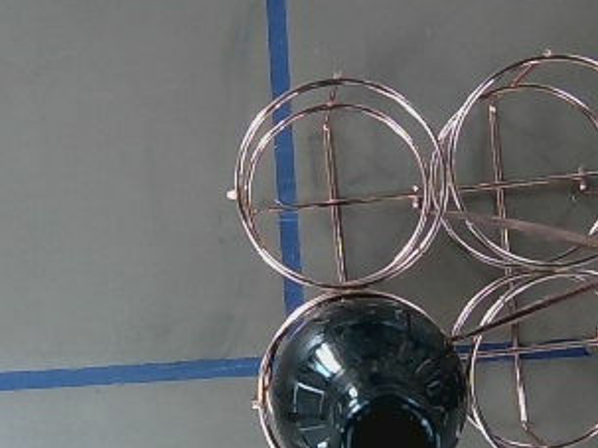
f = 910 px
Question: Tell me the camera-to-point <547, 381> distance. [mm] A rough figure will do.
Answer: Maybe 477 millimeters.

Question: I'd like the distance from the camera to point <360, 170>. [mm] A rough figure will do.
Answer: Approximately 486 millimeters.

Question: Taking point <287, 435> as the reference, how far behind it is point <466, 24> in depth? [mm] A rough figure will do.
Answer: 160 millimeters behind.

